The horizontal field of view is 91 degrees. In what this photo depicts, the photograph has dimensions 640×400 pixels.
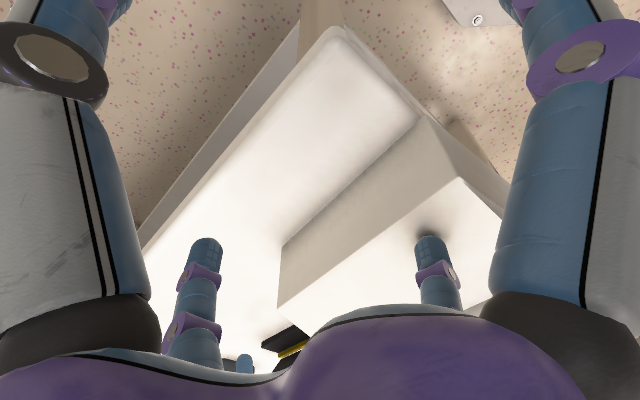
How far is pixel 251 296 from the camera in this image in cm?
45.9

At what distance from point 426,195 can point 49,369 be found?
208mm

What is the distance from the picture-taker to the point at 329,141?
0.903 ft

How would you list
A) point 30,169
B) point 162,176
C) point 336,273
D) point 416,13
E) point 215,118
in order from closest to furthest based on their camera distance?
1. point 30,169
2. point 336,273
3. point 416,13
4. point 215,118
5. point 162,176

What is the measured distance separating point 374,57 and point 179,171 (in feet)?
2.89

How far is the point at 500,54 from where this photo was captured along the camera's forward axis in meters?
0.95

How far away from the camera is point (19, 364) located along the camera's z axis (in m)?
0.04

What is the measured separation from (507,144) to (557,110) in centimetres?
129.9

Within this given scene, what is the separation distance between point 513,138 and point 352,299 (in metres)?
1.15

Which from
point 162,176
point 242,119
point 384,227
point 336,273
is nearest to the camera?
point 384,227

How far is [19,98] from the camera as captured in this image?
2.37 inches

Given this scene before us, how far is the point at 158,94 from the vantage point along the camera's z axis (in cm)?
101.3

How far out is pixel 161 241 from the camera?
0.37 m

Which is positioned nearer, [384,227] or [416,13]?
[384,227]

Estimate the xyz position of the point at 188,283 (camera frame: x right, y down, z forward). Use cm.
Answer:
(-7.7, 4.9, 18.3)

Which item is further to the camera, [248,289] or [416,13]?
[416,13]

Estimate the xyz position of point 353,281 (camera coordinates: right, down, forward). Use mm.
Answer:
(29, 70, 270)

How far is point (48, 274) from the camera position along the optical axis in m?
0.05

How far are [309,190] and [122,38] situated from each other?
91.7cm

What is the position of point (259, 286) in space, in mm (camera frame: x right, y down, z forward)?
(-84, 121, 440)

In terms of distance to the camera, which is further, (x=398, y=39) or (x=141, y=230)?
(x=141, y=230)

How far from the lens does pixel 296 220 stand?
13.62 inches

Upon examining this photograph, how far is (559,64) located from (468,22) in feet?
3.12
